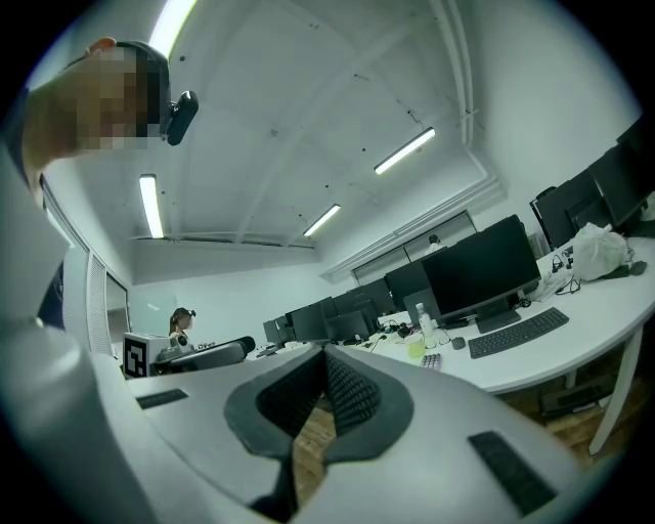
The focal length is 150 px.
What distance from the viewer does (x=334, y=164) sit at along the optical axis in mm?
2655

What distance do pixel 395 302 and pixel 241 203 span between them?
3235mm

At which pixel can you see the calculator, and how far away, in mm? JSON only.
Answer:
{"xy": [431, 359], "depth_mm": 515}

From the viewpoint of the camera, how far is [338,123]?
187.0 cm

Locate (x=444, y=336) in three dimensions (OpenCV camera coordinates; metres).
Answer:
(0.633, 0.381, 0.680)

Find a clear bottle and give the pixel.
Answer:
(423, 326)

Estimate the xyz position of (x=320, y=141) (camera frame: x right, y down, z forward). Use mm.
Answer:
(-116, -2040, 2130)

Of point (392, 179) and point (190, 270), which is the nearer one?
point (190, 270)

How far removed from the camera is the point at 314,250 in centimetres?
553.8

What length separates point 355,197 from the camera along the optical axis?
371.3 centimetres

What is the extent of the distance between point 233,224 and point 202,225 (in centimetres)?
73.0

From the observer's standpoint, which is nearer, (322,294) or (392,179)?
(392,179)

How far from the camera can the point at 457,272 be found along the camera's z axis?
2.027 ft

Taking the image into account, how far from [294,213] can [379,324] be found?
10.840ft

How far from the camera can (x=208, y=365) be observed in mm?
136

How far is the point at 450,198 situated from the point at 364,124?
2.171m

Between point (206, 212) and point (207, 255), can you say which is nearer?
point (206, 212)

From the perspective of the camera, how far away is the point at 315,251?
5.528 meters

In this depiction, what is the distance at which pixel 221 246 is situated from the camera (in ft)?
11.147
